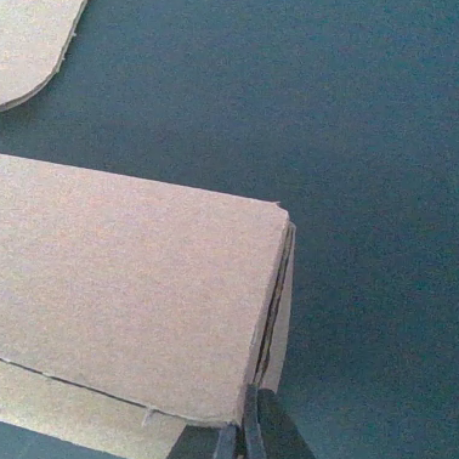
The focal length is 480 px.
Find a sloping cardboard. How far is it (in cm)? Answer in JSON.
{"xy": [132, 298], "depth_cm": 9.8}
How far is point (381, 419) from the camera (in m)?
0.263
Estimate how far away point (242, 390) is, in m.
0.086
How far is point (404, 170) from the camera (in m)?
0.312
